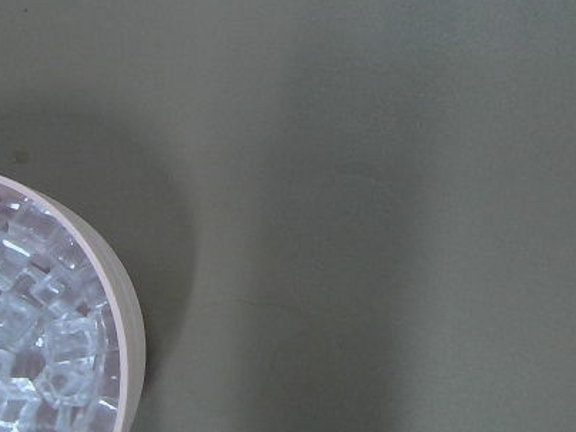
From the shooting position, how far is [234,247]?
15.79 inches

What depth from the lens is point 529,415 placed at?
1.211 ft

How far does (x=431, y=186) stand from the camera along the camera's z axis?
37.9 centimetres

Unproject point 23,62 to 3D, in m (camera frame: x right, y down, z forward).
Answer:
(-0.173, -0.101, 0.428)

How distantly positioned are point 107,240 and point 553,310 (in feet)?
0.876

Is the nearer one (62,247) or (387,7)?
(62,247)

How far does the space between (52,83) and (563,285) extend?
0.335 metres

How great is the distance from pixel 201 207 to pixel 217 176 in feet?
0.070

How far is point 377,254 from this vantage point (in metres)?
0.385

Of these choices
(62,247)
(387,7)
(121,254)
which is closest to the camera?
(62,247)

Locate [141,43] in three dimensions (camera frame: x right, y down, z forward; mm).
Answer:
(-93, -109, 413)

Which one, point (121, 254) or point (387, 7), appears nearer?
point (387, 7)

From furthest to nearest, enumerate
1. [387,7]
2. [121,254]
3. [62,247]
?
1. [121,254]
2. [387,7]
3. [62,247]

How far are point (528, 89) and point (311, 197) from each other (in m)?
0.139

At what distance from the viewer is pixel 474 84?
1.229 feet

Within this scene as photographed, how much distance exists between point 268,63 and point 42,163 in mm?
160

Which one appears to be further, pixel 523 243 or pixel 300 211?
pixel 300 211

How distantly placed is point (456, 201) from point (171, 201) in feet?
0.563

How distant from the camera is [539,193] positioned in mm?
368

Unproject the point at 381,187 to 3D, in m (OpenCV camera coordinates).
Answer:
(0.055, -0.017, 0.384)

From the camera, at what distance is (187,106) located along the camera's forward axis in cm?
40.7

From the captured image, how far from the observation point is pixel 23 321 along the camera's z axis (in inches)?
14.47

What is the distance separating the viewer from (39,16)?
0.426 m
